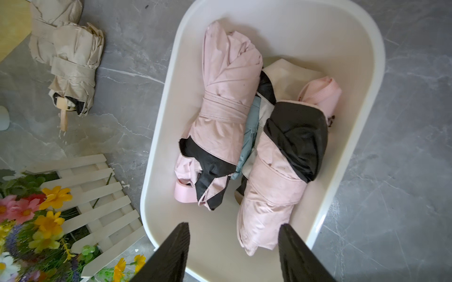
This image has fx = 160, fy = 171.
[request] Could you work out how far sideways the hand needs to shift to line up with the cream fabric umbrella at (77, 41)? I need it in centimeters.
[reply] Left 30.0 centimeters
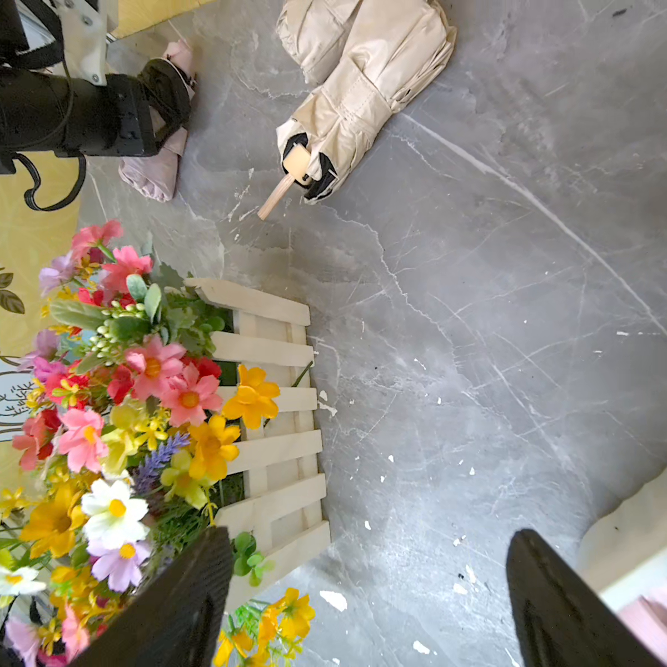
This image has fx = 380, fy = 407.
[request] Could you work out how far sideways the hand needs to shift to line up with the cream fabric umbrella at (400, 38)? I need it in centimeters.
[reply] Right 2.6 centimeters
